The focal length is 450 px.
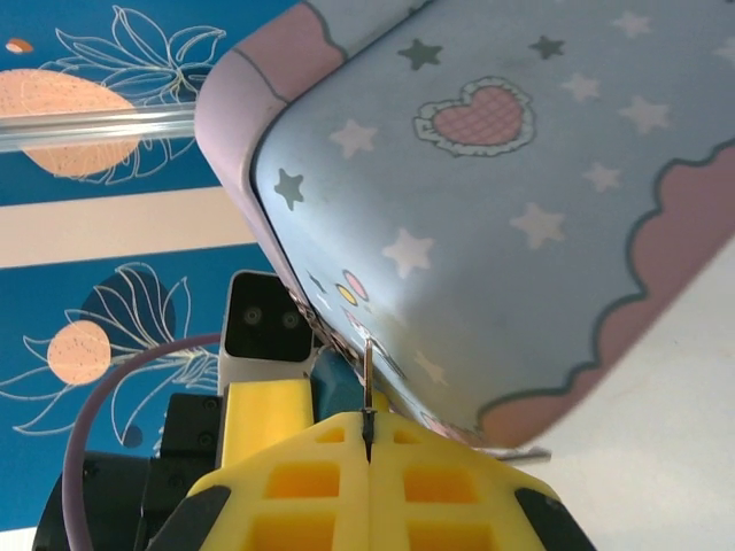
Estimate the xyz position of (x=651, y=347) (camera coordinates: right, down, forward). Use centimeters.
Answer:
(12.3, 3.1, 19.1)

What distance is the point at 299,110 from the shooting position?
0.075 m

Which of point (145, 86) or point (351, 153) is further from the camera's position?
point (145, 86)

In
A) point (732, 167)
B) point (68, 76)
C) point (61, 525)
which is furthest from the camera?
point (68, 76)

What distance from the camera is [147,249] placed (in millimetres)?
768

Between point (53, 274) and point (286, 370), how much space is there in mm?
731

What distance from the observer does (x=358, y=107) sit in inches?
2.87

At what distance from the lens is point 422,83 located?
0.238ft

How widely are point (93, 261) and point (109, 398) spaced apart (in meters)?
0.232

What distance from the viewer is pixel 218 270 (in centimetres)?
76.7

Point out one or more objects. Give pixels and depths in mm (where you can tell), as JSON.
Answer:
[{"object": "padlock", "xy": [335, 385], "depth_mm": 125}, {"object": "key", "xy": [368, 379]}]

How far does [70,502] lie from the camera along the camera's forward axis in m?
0.202

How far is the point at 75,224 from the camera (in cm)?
76.9

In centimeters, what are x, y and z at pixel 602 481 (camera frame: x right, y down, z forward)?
(12.8, 11.1, 24.1)

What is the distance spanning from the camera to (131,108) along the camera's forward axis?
2.523ft

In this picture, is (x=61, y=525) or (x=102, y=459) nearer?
(x=61, y=525)

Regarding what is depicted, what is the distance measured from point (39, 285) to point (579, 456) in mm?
836
